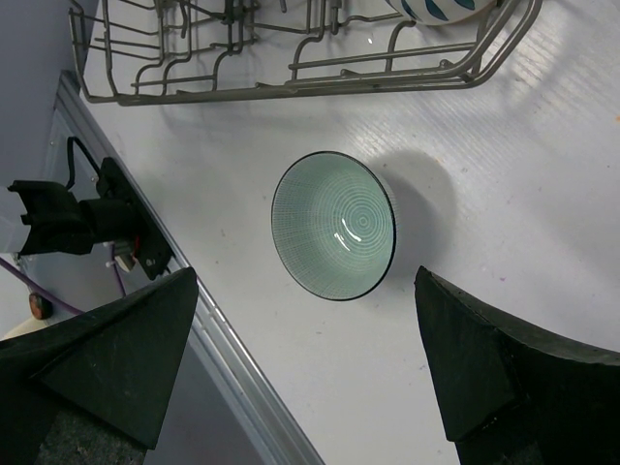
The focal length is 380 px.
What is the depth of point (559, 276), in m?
0.25
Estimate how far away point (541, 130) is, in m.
0.24
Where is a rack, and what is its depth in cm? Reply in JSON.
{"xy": [156, 48], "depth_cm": 46.5}
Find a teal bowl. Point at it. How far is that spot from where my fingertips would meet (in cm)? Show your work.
Where the fingertips would meet: at (304, 277), depth ≈ 14.9 cm
Teal bowl: at (332, 208), depth ≈ 32.8 cm
Forward = object depth - fingertip depth = 32.8 - 14.9 = 17.9 cm
Right of the fingertips ≈ 1.8 cm
Down from the fingertips ≈ -3.7 cm
Distance = √(forward² + right² + down²) = √(17.9² + 1.8² + (-3.7)²) = 18.4 cm
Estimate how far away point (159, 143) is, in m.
0.51
